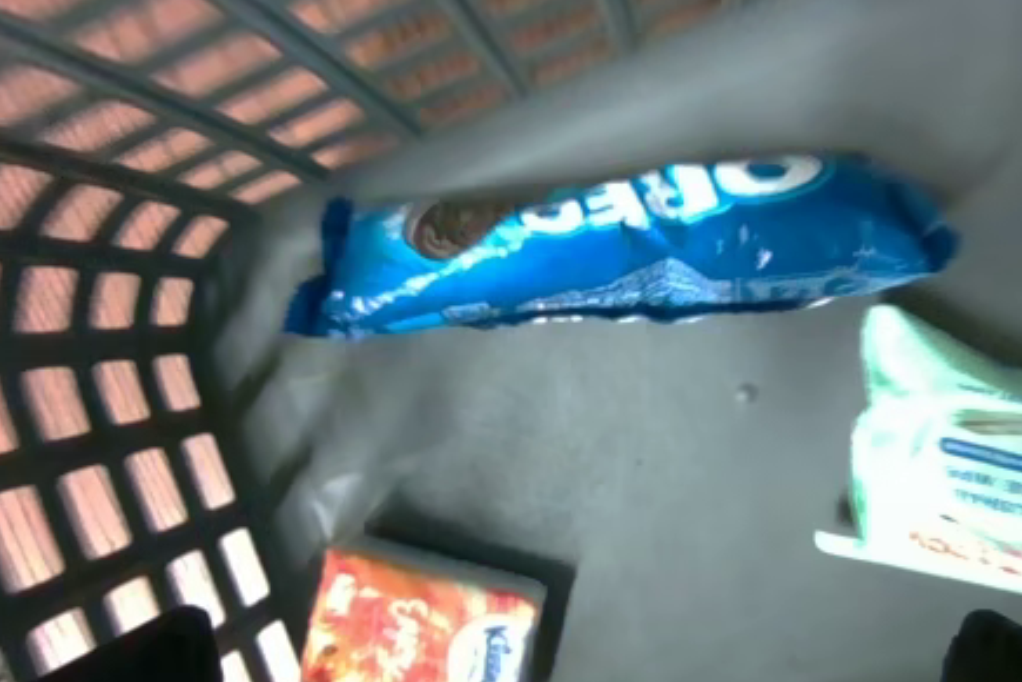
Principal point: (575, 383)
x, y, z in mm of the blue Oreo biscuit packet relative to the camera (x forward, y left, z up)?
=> (219, -32, 41)
